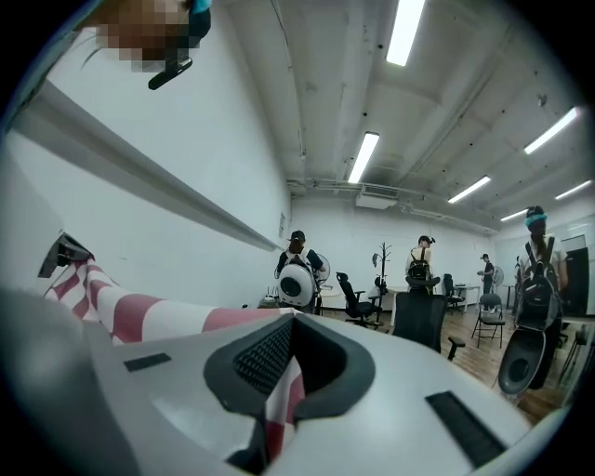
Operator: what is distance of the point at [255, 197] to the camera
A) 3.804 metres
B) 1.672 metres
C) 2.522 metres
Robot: B
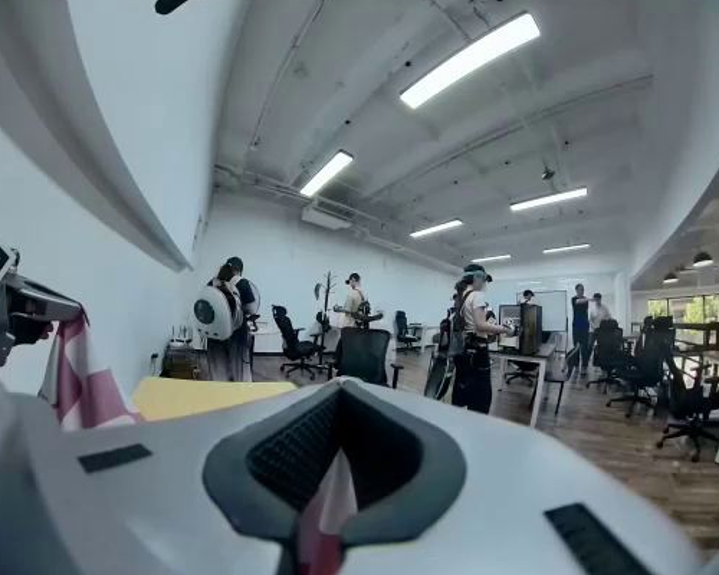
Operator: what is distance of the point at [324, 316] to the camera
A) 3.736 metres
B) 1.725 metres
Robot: A
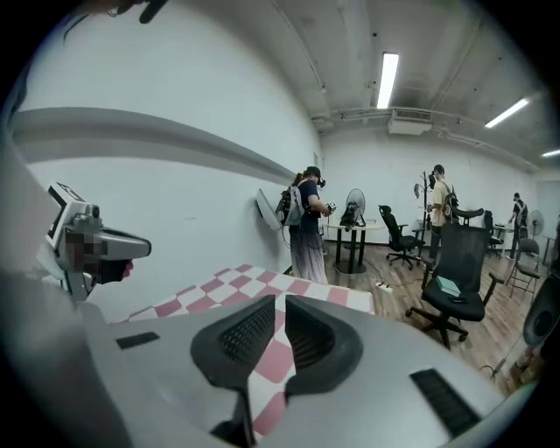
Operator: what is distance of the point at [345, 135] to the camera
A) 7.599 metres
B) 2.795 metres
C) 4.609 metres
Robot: B
